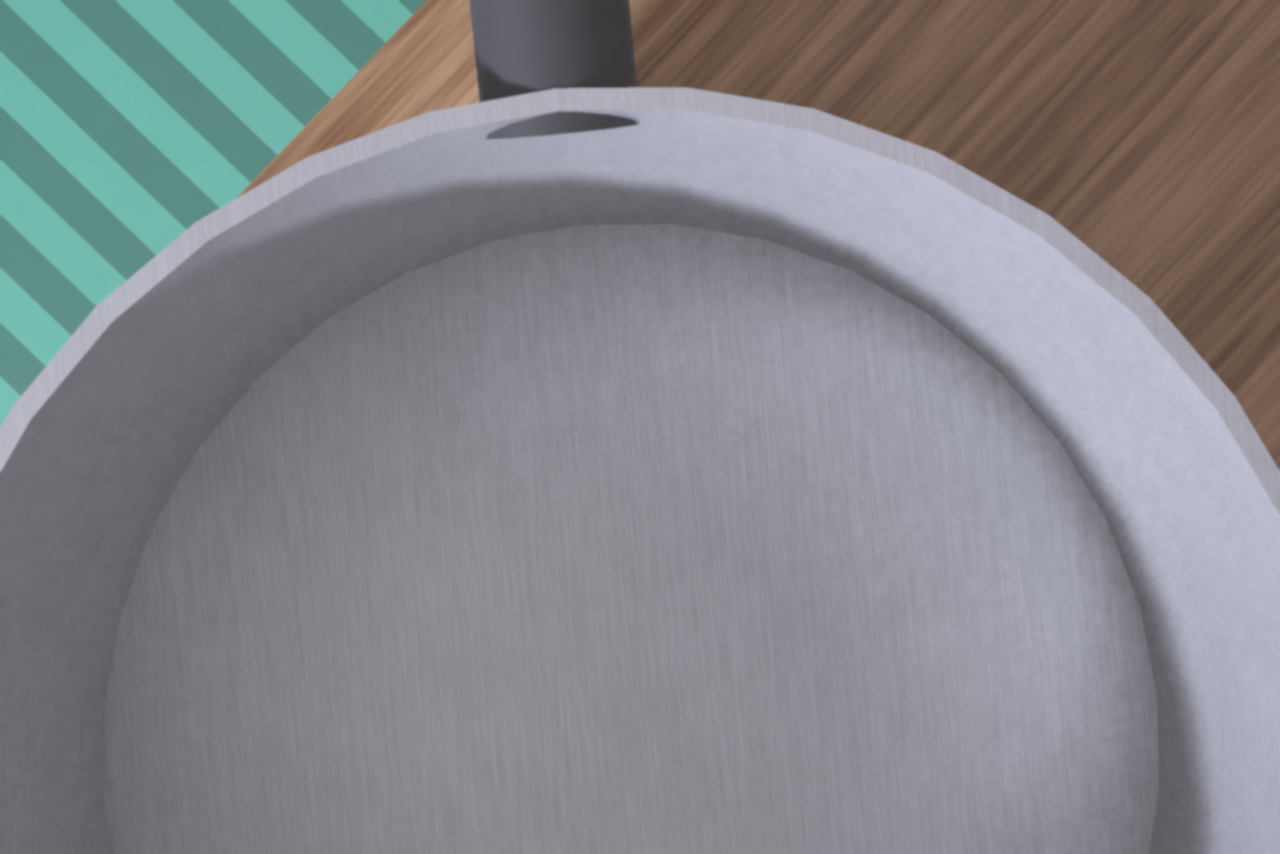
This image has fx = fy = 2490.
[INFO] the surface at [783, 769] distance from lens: 0.443 m
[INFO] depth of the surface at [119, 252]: 1.396 m
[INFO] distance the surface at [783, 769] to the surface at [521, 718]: 0.047 m
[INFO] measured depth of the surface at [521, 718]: 0.443 m
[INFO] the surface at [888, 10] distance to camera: 0.451 m
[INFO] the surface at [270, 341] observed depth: 0.425 m
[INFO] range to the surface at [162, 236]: 1.396 m
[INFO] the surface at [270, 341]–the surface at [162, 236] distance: 0.997 m
